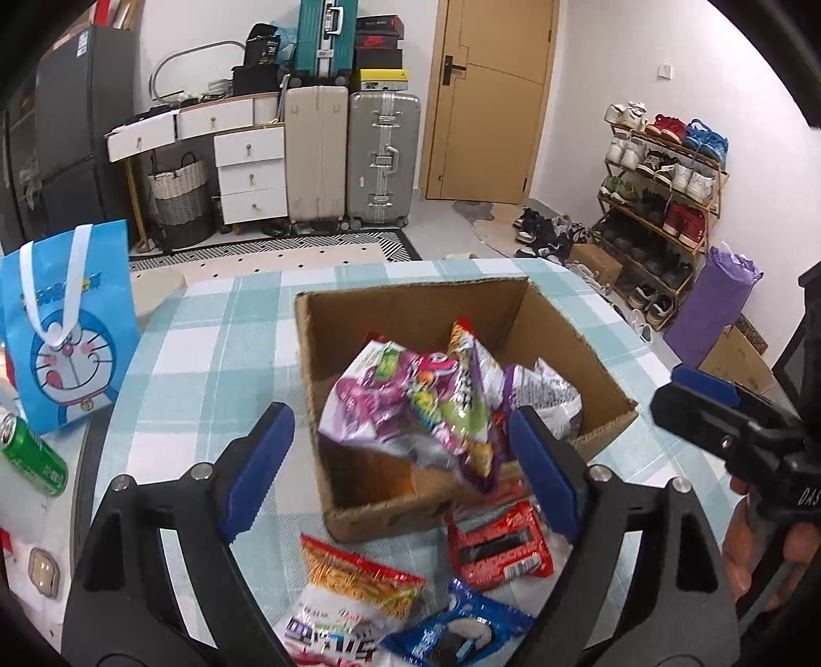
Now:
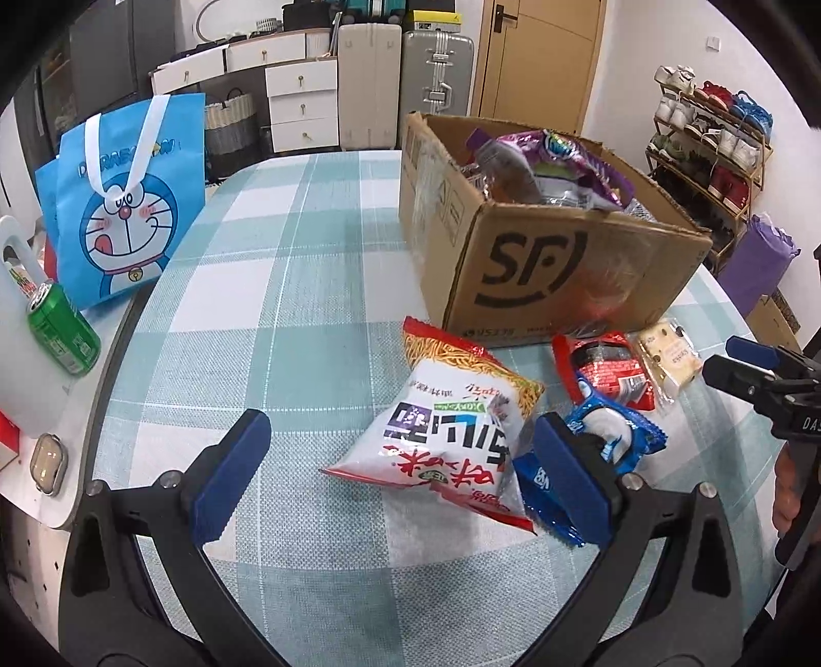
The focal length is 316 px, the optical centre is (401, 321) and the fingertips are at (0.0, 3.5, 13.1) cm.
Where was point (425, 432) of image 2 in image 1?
[309, 640]
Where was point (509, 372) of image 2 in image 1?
[381, 591]
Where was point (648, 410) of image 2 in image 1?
[544, 577]
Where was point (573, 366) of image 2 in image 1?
[459, 562]
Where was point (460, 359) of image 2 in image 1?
[338, 585]
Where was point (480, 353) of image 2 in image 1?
[363, 566]
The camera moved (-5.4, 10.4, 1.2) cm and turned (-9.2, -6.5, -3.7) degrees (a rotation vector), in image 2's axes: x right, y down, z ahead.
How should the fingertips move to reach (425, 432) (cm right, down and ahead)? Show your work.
Match in image 1: (309, 640)
Lens distortion: too large to triangulate
Depth by eye ~ 11.2 cm
Right of the camera ~ 0.9 cm
Down from the camera ~ 4.1 cm
From the fingertips = (right, down, depth) - fingertips = (0.9, 4.1, 11.2) - (0.0, 3.5, 13.1) = (0.9, 0.6, -1.9) cm
Between the fingers? yes
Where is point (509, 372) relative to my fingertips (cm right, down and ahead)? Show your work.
Match in image 1: (381, 591)
Lens distortion: too large to triangulate
Depth by eye ~ 13.9 cm
Right of the camera ~ 5.0 cm
Down from the camera ~ 2.4 cm
From the fingertips = (right, down, depth) - fingertips = (5.0, 2.4, 13.9) - (0.0, 3.5, 13.1) = (5.0, -1.1, 0.8) cm
Between the fingers? no
